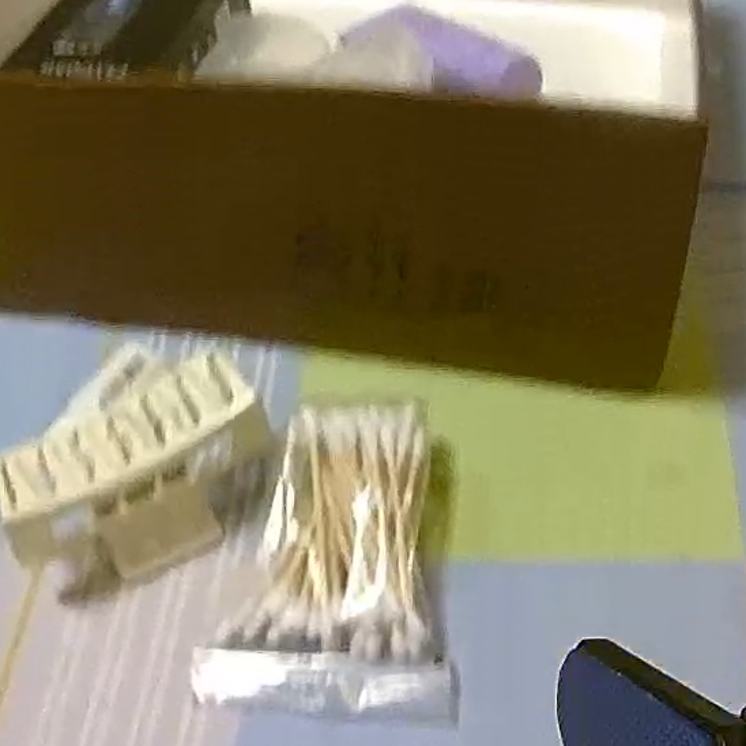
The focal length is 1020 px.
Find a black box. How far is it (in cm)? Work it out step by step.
Location: (143, 10)
Edges: (42, 18), (241, 12)
Span in the image = sqrt((241 - 42)^2 + (18 - 12)^2) = 199 px
True span ≈ 9.6 cm
Distance from the camera = focal length * true span / span in the image = 1020 * 9.6 / 199 = 49.2 cm
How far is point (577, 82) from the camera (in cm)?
43.1
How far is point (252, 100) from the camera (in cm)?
27.7
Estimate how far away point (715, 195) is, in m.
0.38
